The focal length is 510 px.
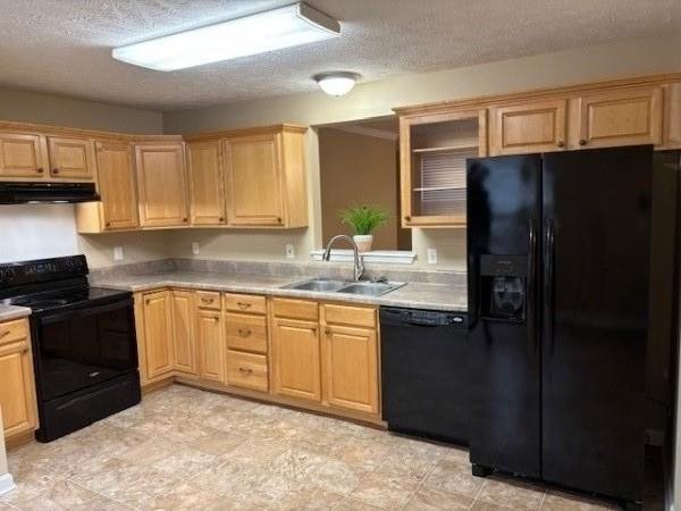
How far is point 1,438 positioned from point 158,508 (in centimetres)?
96

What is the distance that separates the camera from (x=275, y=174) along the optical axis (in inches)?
157

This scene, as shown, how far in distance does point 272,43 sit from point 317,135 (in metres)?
1.60

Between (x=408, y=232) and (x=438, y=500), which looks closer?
(x=438, y=500)

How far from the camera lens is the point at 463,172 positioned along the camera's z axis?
332 cm

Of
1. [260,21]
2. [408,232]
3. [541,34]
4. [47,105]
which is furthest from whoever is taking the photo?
[408,232]

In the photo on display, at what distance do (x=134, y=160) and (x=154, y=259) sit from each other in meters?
1.06

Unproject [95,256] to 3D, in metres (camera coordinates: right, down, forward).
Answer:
(-2.09, 0.00, 4.33)

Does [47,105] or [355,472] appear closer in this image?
[355,472]

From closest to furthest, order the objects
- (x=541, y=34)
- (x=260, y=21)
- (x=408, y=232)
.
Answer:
(x=260, y=21) < (x=541, y=34) < (x=408, y=232)

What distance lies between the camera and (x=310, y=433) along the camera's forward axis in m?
3.39

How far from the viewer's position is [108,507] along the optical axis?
103 inches

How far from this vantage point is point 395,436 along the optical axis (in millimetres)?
3297

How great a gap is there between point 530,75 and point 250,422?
3.00 meters

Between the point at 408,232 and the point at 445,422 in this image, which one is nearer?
the point at 445,422

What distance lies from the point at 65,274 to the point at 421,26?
325cm

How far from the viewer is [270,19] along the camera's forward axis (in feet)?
7.71

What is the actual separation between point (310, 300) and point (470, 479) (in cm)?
149

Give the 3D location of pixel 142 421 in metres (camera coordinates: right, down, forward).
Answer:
(-1.42, 1.19, 3.63)

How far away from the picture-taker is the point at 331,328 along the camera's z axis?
344 centimetres

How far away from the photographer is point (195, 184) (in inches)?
173

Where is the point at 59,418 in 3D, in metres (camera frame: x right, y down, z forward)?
(-1.88, 1.09, 3.40)

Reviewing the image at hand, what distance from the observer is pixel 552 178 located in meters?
2.43
